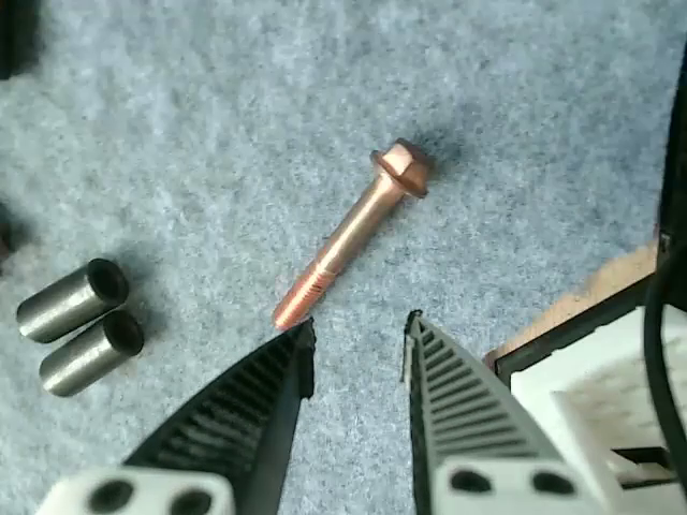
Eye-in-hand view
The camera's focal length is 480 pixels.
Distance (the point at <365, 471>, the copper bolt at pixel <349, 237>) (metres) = 0.10
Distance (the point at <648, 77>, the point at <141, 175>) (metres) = 0.16
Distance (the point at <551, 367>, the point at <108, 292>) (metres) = 0.15
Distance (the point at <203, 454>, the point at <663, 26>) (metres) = 0.16
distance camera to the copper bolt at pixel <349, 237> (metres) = 0.15
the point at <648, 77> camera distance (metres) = 0.14
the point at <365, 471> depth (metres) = 0.19
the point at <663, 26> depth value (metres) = 0.13
